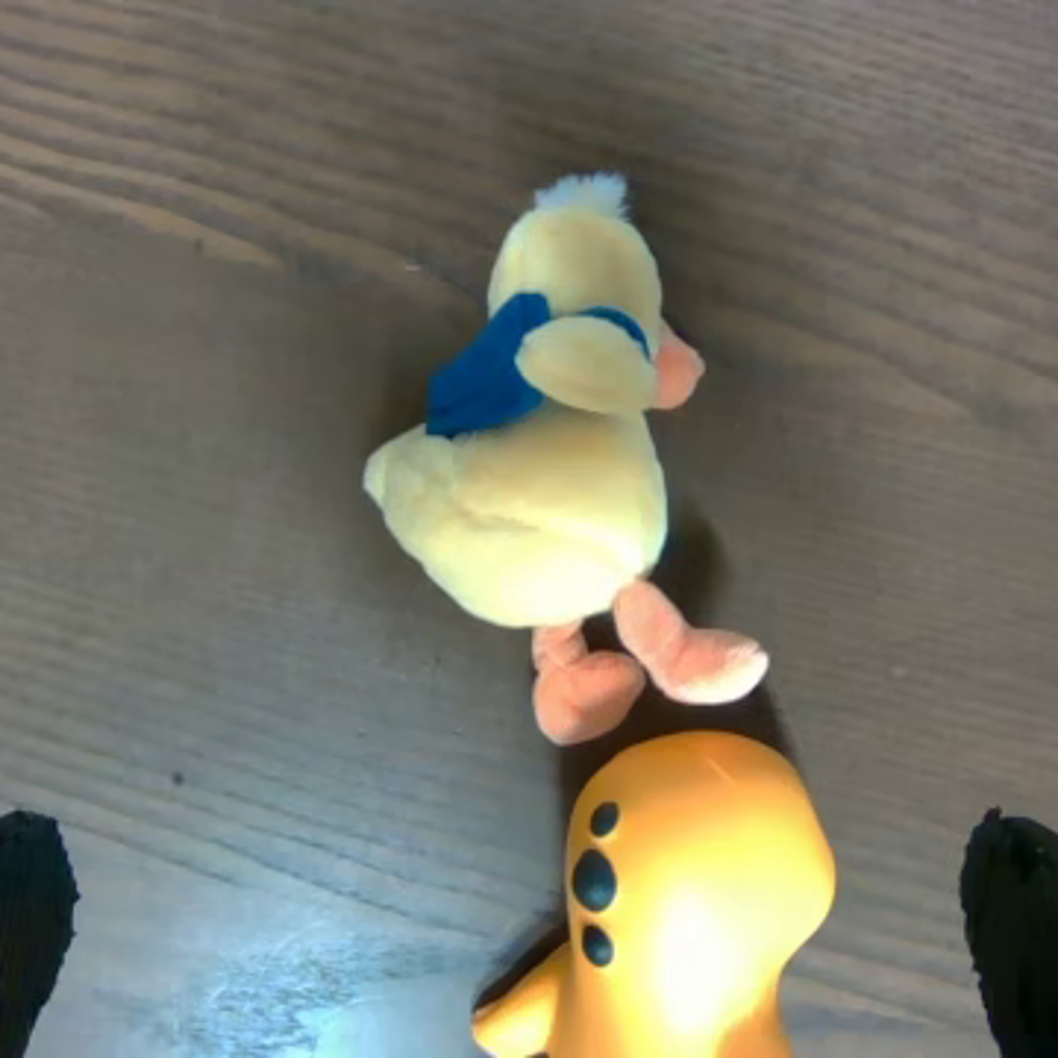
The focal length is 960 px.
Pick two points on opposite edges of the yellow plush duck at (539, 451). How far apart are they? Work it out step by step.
Physical size ≈ 13.0 cm
Endpoints: (493, 273), (613, 728)
Size in pixels = sqrt((613 - 493)^2 + (728 - 273)^2) = 471 px
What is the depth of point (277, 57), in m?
0.305
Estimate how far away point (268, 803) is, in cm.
27.2
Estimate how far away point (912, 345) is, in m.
0.303
